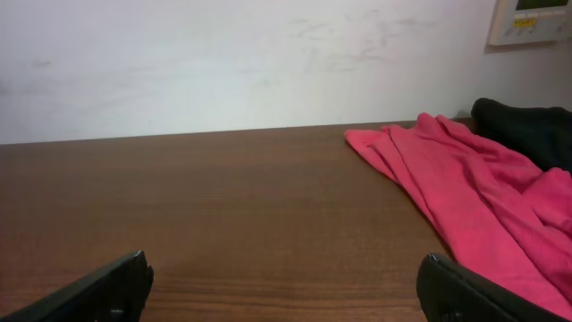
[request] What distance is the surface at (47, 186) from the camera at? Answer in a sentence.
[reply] I'd estimate 500 mm.
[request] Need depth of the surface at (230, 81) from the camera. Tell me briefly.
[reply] Somewhere near 590 mm.
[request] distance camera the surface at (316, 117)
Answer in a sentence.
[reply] I'd say 619 mm.
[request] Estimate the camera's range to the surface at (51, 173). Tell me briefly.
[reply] About 538 mm.
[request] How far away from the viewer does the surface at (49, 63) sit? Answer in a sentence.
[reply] That's 586 mm.
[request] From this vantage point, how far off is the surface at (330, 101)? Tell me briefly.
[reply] Approximately 600 mm.
